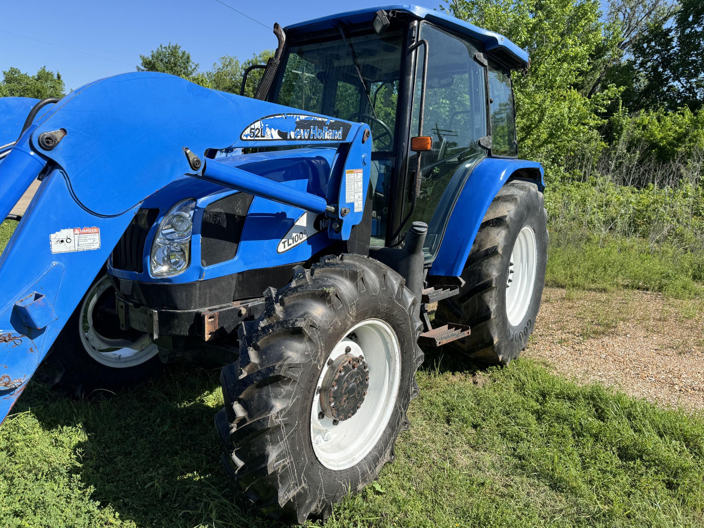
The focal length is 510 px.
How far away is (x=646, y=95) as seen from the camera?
22114 millimetres

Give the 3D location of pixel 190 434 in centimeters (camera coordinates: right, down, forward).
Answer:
(-91, 97, 286)

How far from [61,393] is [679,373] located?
4215 mm

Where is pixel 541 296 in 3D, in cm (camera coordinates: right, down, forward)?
(176, 30, 469)

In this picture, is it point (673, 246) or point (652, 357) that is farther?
point (673, 246)

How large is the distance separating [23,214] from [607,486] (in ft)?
9.14

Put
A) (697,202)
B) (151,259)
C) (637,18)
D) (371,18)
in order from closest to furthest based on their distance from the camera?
(151,259), (371,18), (697,202), (637,18)

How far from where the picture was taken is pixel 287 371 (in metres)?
1.90

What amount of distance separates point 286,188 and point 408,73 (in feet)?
3.77

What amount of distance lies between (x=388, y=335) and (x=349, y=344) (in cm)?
21

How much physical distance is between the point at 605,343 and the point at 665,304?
4.94 feet

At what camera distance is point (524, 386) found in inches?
134

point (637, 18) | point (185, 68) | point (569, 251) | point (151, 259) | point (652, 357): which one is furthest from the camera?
point (185, 68)

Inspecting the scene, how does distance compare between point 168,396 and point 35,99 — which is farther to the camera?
point 168,396

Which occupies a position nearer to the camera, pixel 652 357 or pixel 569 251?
pixel 652 357

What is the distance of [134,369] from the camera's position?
3251 millimetres

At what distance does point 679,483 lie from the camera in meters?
2.48

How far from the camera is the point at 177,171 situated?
191 centimetres

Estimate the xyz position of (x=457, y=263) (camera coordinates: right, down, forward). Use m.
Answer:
(0.66, 0.00, 3.18)

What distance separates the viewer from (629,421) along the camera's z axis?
300 cm

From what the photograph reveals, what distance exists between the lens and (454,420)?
3.02m

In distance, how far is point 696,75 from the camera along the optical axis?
20474mm

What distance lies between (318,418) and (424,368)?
1.61 m
